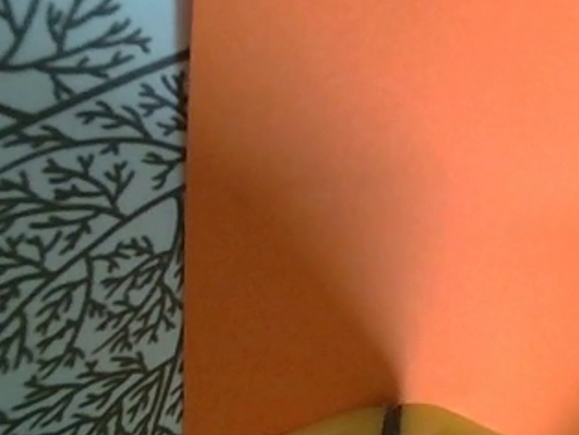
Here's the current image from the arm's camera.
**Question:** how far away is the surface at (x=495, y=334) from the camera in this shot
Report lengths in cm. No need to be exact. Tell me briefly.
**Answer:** From the viewpoint of this photo, the surface at (x=495, y=334) is 10 cm away.

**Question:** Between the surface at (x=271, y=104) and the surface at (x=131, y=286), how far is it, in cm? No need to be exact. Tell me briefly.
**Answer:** Between the surface at (x=131, y=286) and the surface at (x=271, y=104), the distance is 2 cm.

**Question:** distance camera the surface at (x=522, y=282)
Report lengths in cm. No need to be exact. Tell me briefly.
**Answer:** Seen from the camera, the surface at (x=522, y=282) lies at a depth of 10 cm.

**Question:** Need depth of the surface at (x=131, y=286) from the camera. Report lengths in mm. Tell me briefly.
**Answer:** The estimated depth of the surface at (x=131, y=286) from the camera is 65 mm.

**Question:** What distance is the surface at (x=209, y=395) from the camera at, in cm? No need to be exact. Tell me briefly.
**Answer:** The surface at (x=209, y=395) is at a depth of 8 cm.

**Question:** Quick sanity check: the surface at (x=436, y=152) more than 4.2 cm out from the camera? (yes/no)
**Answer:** Yes

